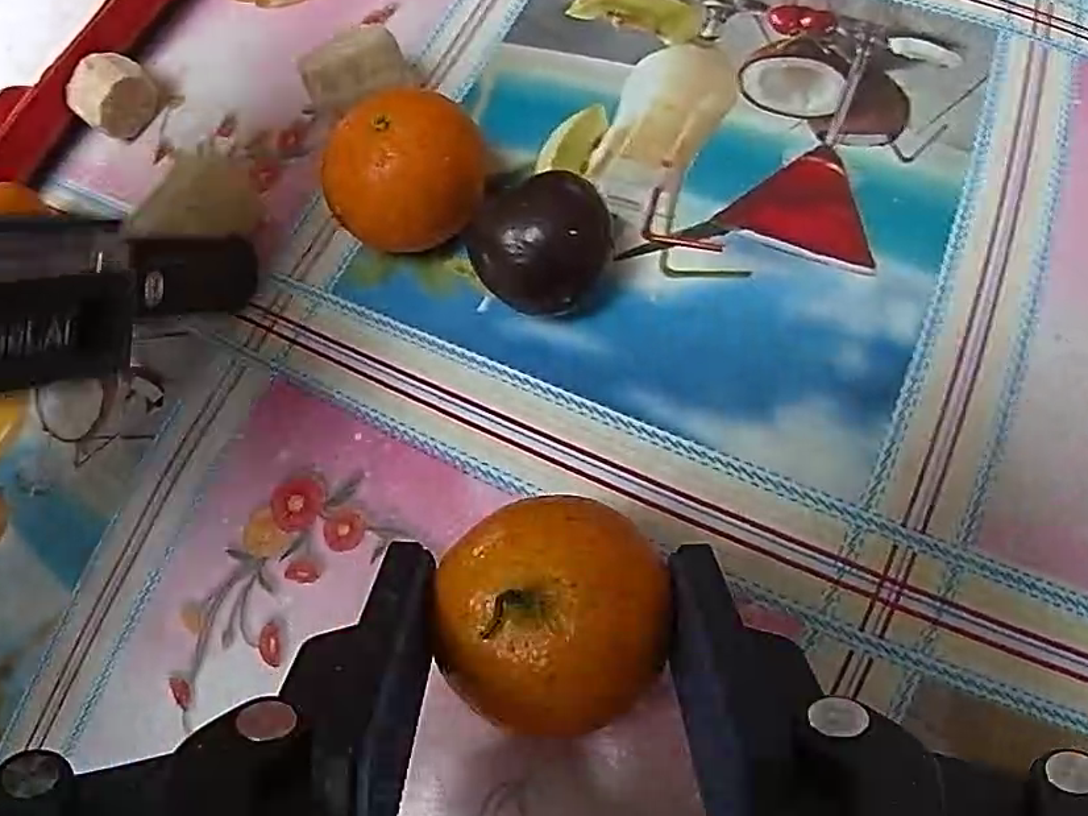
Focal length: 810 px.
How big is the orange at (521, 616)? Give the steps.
Physical span ≈ 3.2 cm
Edges: (434, 616), (668, 616)
Span in the image = 668 − 434 = 234 px
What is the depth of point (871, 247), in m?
0.15
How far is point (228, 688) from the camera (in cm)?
14.6
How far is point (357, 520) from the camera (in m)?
0.15
